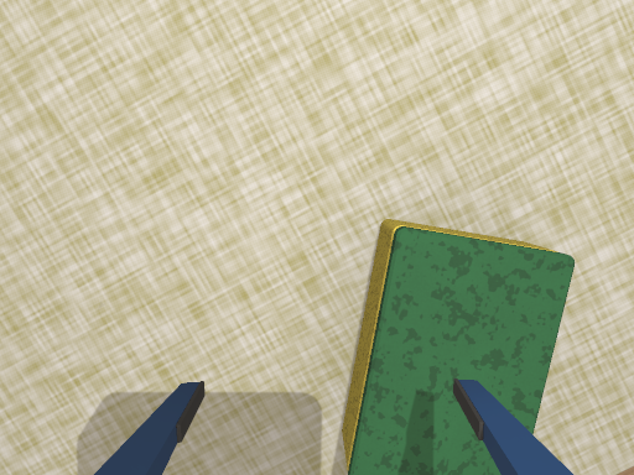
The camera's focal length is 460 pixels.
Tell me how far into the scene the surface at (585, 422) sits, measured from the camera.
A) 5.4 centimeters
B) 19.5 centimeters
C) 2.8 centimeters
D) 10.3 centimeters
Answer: B)
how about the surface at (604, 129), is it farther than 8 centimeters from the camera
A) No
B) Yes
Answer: B)
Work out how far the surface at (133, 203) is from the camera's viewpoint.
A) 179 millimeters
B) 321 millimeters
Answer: A)
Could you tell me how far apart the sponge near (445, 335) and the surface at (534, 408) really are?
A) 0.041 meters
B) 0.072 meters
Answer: A)
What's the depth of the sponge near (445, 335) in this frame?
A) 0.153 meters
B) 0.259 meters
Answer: A)
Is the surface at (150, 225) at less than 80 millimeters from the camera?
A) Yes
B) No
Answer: B)
